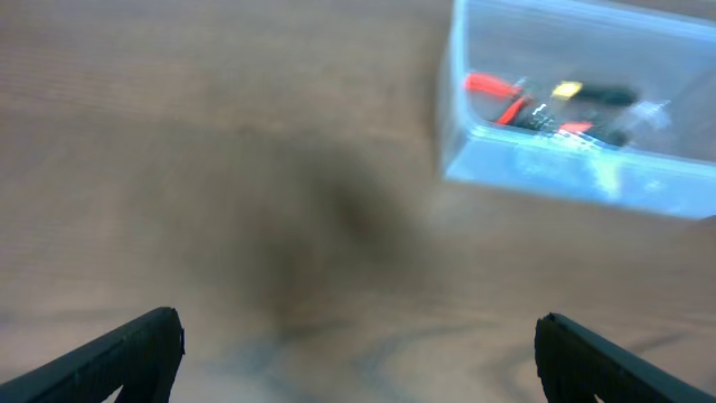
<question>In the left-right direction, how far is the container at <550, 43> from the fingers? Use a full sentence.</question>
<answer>The horizontal offset in the image from the tool tip to the container at <550, 43> is 21.1 centimetres right.</answer>
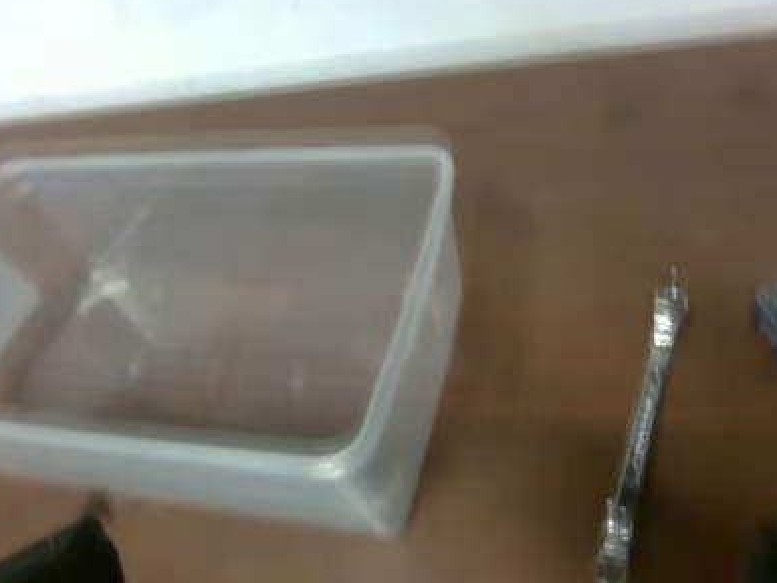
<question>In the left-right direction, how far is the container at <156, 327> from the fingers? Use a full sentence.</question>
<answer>The horizontal offset in the image from the tool tip to the container at <156, 327> is 18.3 centimetres left.</answer>
